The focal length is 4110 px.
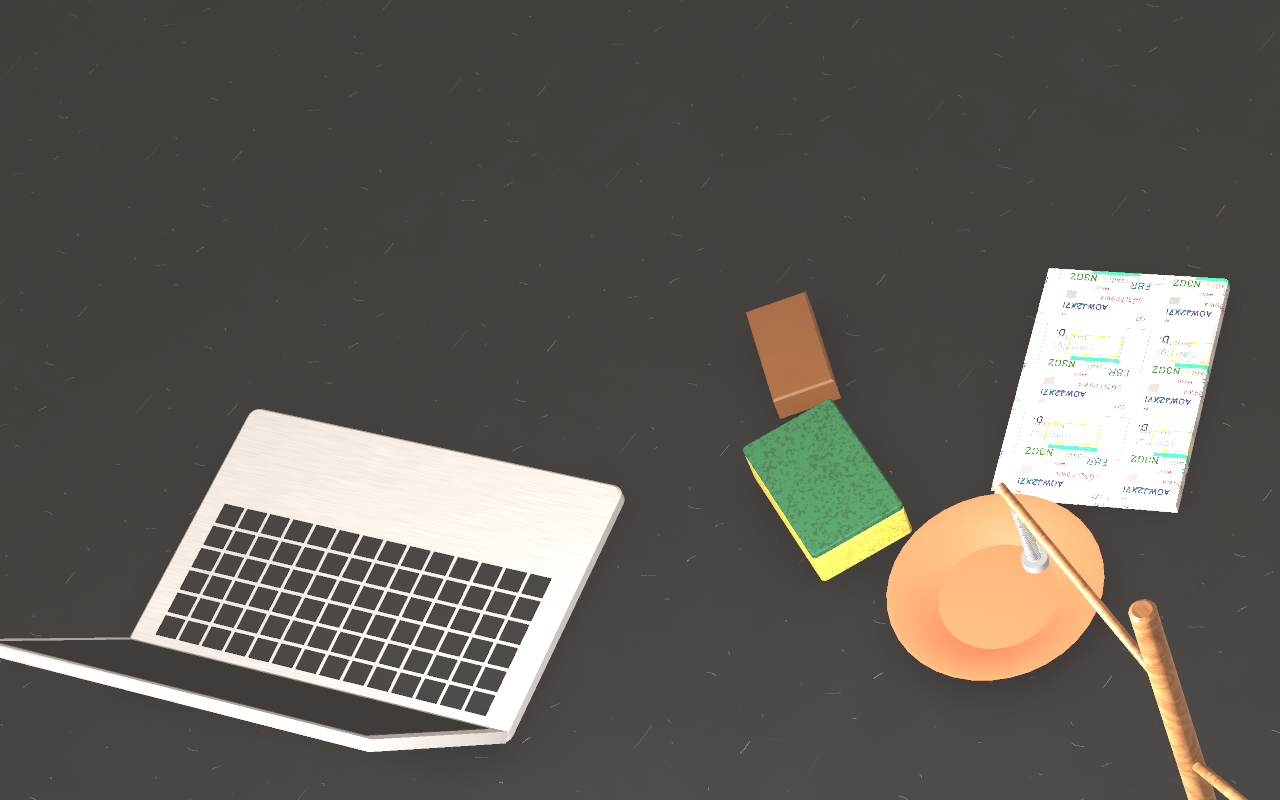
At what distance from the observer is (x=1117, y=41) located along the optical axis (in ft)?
9.656

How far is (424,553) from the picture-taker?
9.277ft

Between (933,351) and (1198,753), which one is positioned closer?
(1198,753)

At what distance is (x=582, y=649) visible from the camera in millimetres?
2762

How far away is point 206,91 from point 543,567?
0.569 meters

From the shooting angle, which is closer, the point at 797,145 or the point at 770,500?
the point at 770,500

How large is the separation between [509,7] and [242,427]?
41.1 centimetres

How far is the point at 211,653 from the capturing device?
282.8 cm

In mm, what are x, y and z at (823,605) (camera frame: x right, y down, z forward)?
(122, 136, 2731)

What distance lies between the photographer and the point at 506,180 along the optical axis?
9.914 ft

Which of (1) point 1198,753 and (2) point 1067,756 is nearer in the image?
(1) point 1198,753

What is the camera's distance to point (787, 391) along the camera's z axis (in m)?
2.812

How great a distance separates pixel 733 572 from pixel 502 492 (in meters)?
0.183

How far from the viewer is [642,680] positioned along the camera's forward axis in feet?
8.972

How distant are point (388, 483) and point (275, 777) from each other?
23.2 centimetres

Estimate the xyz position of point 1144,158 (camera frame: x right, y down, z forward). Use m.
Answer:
(0.353, -0.169, 2.875)

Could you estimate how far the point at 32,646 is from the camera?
8.865 feet
